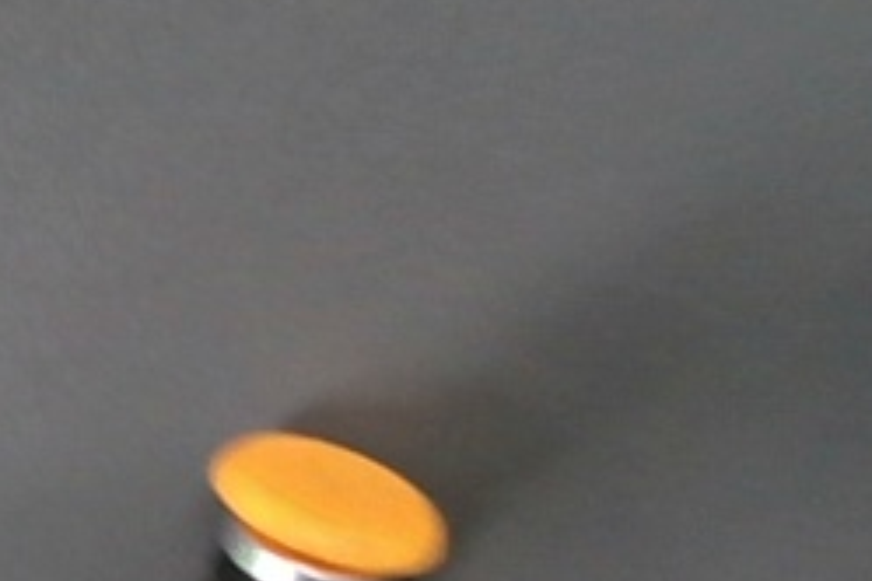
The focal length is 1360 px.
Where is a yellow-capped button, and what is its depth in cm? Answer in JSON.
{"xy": [320, 502], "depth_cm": 22.2}
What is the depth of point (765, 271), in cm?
22.8
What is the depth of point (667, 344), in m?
0.23
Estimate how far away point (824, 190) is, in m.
0.22
